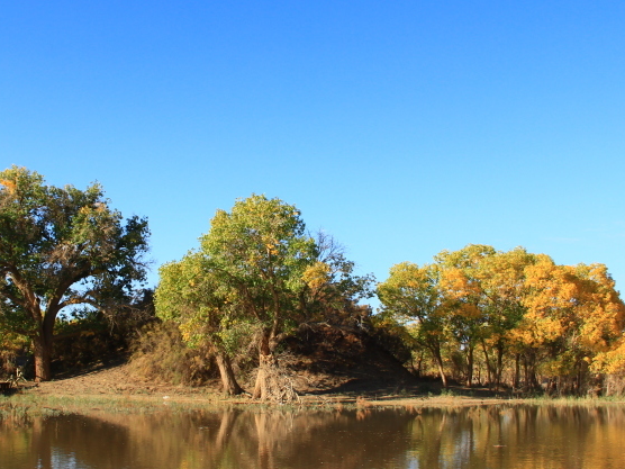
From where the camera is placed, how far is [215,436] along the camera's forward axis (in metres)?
22.2

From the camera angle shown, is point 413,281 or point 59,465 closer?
point 59,465

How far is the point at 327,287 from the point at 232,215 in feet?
17.7

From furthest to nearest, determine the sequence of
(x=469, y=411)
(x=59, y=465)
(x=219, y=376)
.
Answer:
(x=219, y=376), (x=469, y=411), (x=59, y=465)

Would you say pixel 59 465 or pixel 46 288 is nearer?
pixel 59 465

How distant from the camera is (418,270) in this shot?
40251 millimetres

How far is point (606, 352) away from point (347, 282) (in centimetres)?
1412

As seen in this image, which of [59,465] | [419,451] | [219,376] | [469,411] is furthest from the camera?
[219,376]

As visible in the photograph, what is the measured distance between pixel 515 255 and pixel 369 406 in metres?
12.4

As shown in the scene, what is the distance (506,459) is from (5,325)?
28965 millimetres

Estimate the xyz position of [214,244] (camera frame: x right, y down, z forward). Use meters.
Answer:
(-4.37, 0.46, 32.74)

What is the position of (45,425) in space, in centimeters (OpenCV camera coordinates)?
(-892, 639, 2397)

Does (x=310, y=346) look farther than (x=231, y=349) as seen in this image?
Yes

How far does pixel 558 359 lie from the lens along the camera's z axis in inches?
1541

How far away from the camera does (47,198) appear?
3941cm

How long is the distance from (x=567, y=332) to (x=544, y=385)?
6.05m

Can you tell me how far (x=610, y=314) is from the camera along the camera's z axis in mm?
37885

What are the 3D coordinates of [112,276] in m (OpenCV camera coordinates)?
(-11.03, 2.30, 40.31)

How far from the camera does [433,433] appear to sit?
76.6 feet

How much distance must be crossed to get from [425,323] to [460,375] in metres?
7.49

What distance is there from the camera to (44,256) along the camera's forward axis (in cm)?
3801

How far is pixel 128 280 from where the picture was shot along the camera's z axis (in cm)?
4114

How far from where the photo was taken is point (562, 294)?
3745 cm
